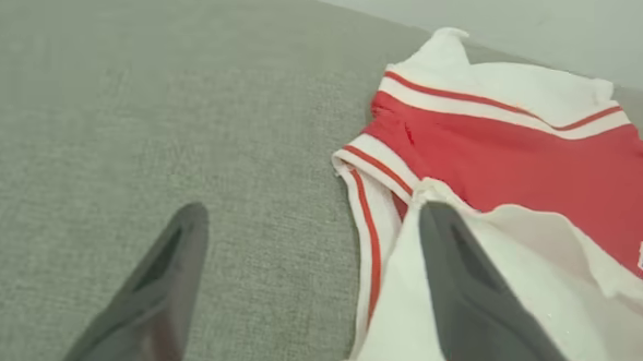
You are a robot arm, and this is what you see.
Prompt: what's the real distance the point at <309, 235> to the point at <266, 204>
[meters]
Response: approximately 0.023 meters

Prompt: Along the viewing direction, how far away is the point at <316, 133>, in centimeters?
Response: approximately 26.7 centimeters

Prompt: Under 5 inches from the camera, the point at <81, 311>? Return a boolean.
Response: false

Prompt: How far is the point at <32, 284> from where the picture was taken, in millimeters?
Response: approximately 173 millimeters

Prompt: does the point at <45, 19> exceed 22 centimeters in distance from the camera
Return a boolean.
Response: true

